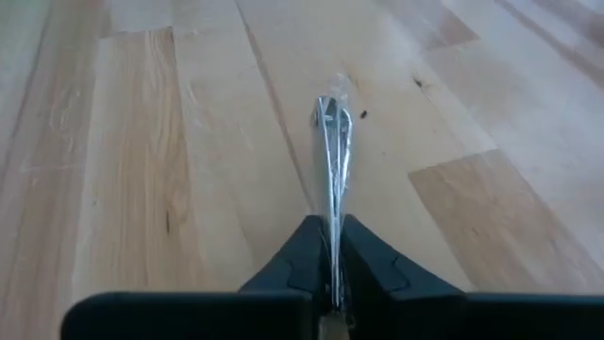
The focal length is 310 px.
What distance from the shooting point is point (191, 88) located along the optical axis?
0.16 m

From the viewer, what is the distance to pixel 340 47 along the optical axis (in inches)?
6.95

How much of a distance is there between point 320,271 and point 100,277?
85mm

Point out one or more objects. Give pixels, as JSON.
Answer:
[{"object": "clear-wrapped toiletry packet", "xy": [332, 142]}]

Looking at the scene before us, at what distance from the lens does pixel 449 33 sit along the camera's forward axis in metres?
0.18

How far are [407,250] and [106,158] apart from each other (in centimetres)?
13.1

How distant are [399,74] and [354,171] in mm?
70

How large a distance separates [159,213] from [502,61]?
19.2cm

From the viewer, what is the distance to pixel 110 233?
0.11 metres

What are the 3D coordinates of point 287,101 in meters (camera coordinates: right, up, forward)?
(-0.008, 0.036, 0.152)

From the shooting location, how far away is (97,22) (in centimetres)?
19.1

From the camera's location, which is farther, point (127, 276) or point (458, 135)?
point (458, 135)

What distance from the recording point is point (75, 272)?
106 millimetres

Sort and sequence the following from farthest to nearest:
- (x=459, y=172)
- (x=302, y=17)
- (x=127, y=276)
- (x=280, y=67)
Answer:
(x=302, y=17) > (x=280, y=67) > (x=459, y=172) > (x=127, y=276)

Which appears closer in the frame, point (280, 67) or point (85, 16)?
point (280, 67)

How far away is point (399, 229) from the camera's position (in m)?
0.12

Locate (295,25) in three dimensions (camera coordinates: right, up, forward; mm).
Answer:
(-5, 91, 188)

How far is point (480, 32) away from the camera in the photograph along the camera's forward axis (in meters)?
0.18
